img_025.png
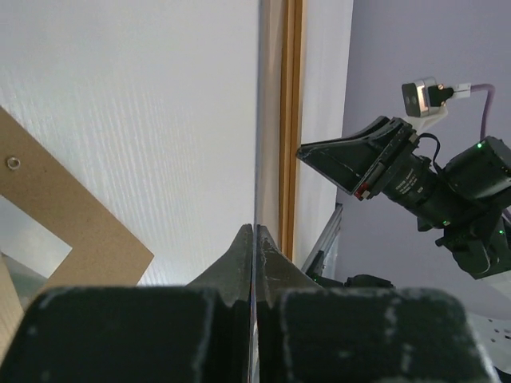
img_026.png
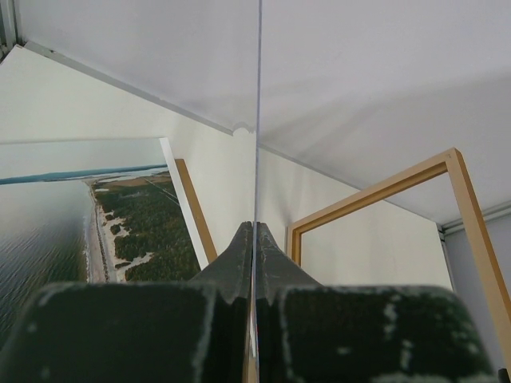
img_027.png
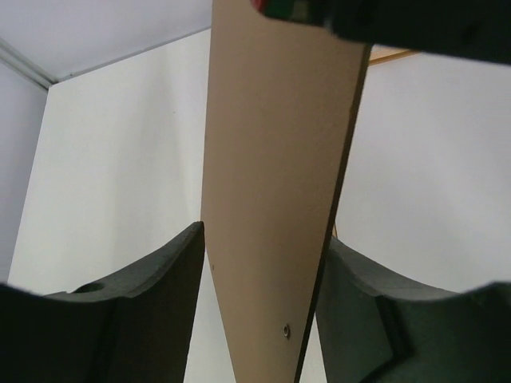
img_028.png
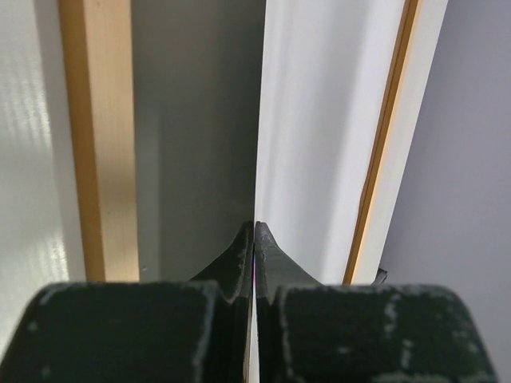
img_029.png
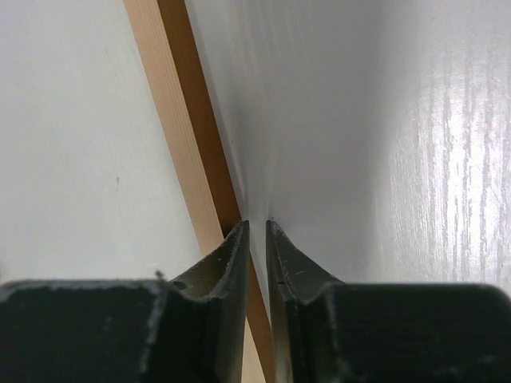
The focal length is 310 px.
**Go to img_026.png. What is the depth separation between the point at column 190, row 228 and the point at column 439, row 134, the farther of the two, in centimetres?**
12.5

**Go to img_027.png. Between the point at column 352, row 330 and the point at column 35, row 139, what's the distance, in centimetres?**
80.4

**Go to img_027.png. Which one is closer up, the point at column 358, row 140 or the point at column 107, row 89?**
point at column 358, row 140

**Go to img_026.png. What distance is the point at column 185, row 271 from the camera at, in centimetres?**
49.0

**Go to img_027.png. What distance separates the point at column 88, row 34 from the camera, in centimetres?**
62.5

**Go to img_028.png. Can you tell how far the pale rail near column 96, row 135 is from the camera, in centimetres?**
11.4

